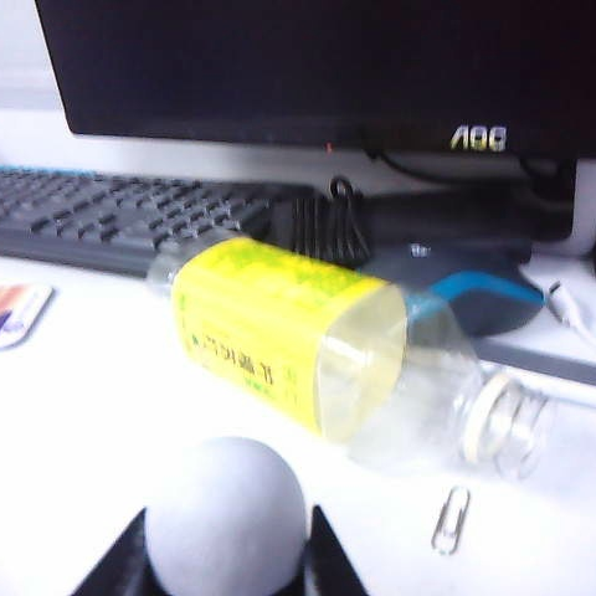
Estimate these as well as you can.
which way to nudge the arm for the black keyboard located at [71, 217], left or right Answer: Left.
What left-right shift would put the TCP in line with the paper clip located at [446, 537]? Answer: Right by 5.8 centimeters.
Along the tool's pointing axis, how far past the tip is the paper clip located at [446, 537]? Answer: 5.4 centimeters.
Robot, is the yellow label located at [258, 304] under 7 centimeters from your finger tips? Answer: No.
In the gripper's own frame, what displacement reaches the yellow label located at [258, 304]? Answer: Left by 0.5 centimeters, down by 3.4 centimeters, forward by 12.1 centimeters.
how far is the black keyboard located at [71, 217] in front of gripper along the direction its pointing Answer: 30.5 centimeters.
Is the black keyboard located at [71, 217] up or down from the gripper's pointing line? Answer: Down.
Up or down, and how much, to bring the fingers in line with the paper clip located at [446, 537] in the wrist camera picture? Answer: Down by 8.0 centimeters.
